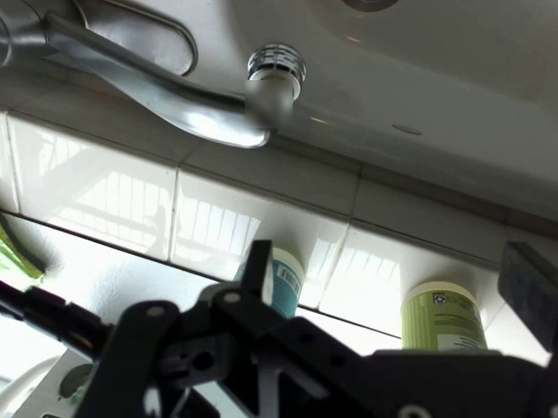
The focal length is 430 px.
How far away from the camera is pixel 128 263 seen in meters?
0.435

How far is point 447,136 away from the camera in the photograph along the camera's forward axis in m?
0.383

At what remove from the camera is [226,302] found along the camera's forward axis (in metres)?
0.113

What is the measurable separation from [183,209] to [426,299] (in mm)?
226

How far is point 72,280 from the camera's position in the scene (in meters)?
0.468

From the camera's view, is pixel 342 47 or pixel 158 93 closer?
pixel 158 93

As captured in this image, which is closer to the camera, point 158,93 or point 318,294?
point 158,93

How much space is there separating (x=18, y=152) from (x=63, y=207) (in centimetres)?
6.0

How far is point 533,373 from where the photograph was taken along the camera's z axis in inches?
3.39

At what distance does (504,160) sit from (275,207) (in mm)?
215

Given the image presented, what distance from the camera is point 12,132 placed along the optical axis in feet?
1.256

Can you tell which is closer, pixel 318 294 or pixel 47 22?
pixel 47 22

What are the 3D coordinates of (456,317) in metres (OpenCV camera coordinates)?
(0.141, 0.086, 0.330)

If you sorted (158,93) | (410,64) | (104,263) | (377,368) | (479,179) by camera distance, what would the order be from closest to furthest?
(377,368) < (158,93) < (410,64) < (479,179) < (104,263)

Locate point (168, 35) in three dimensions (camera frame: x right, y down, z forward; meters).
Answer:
(-0.098, -0.156, 0.389)

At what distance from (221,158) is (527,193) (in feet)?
0.946

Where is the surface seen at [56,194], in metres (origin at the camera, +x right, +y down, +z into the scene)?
(-0.206, -0.014, 0.409)

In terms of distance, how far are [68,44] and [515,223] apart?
412mm

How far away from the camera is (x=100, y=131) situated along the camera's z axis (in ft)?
1.248

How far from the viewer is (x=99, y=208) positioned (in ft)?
1.337

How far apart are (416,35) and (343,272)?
0.698 feet

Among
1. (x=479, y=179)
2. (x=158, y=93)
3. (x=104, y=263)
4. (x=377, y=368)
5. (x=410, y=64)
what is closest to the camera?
(x=377, y=368)

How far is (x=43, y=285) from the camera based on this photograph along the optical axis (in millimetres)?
480
